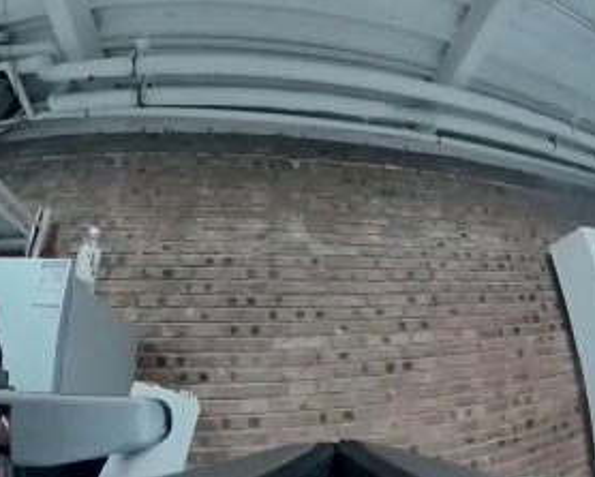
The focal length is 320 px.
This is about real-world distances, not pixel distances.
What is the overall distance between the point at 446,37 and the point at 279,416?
200.8 centimetres

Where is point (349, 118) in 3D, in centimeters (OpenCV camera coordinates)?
(25.7, -61.7, 161.1)

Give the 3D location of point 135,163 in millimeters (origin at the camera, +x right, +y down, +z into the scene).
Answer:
(-803, -383, 1554)

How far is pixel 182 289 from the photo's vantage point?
1.268 metres

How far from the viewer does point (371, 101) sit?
1529 millimetres

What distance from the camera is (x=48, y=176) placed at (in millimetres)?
1475

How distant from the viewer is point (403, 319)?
4.271 feet

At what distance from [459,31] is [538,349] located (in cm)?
170.4

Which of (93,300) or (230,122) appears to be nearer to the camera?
(93,300)

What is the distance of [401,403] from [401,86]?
1395 millimetres

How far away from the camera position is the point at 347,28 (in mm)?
1550

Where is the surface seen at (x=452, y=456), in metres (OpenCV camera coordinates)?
(0.617, 0.876, 1.028)

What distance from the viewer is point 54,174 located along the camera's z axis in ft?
4.869

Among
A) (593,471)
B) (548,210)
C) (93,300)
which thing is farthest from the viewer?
(548,210)

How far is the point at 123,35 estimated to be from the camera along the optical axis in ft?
4.977

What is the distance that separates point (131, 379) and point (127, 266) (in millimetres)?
490

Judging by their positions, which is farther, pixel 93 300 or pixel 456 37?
pixel 456 37

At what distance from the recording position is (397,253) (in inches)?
57.35

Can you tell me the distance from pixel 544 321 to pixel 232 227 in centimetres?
165.0

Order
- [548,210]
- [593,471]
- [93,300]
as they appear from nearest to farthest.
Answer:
1. [93,300]
2. [593,471]
3. [548,210]

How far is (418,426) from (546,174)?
1.978 metres

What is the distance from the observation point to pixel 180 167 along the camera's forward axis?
1.562 metres
